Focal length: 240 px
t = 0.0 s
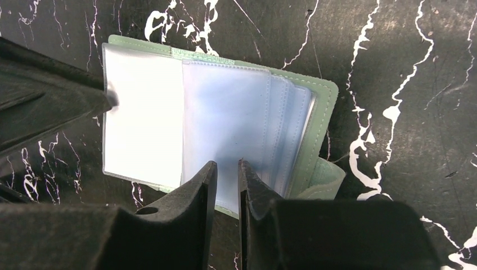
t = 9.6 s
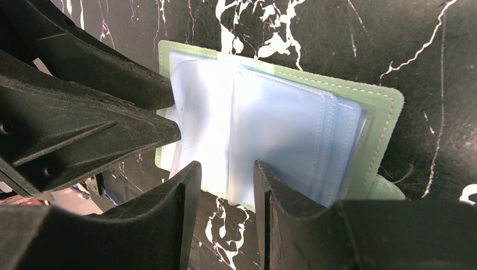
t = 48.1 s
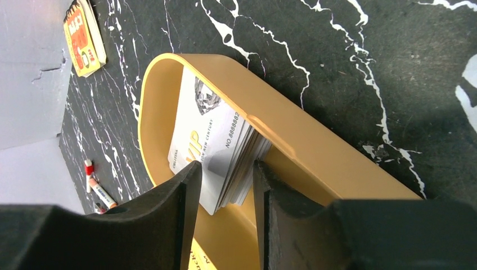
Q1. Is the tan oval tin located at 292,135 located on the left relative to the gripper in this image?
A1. No.

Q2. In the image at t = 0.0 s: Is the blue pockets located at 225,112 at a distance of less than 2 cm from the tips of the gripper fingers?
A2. No.

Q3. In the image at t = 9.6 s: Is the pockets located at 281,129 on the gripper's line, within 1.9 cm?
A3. No.

